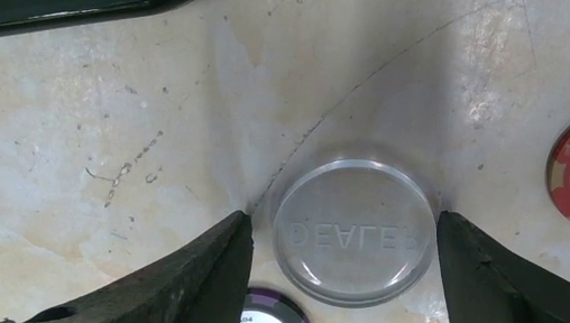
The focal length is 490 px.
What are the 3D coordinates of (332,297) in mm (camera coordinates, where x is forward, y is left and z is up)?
(159, -16, -45)

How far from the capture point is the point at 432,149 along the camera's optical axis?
5.42 inches

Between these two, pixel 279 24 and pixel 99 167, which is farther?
pixel 99 167

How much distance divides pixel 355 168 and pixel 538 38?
62mm

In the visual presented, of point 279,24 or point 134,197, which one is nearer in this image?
point 279,24

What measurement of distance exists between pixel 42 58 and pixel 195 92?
0.04 m

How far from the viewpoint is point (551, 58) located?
4.84 inches

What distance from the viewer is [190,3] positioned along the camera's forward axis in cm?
13.2

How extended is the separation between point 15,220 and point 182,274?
94mm

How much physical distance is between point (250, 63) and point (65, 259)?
0.09m

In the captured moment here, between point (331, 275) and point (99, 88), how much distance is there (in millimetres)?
89

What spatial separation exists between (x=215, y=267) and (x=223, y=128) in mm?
48

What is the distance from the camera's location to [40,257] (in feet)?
0.56

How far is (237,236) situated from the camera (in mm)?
129

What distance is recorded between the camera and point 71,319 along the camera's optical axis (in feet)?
0.25

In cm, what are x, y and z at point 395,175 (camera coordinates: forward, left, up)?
(14.1, -3.3, -0.4)

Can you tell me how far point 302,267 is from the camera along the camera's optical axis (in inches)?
6.18

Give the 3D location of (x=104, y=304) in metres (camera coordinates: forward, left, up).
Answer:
(0.084, 0.029, -0.023)

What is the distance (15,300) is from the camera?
17.8 cm

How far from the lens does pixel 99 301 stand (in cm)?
8.7
